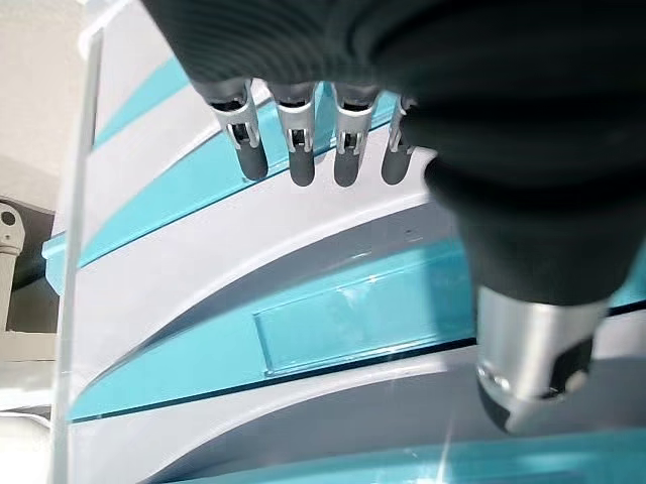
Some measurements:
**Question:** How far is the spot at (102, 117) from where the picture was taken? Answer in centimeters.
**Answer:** The camera is 29.6cm from the spot at (102, 117).

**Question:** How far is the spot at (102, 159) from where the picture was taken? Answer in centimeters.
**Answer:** The camera is 26.9cm from the spot at (102, 159).

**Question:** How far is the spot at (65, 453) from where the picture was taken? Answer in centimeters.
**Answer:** The camera is 18.8cm from the spot at (65, 453).

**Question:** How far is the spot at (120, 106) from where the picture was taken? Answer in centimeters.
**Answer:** The camera is 28.1cm from the spot at (120, 106).

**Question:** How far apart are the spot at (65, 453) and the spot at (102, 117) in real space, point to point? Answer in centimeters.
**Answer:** Estimated: 27.8cm.

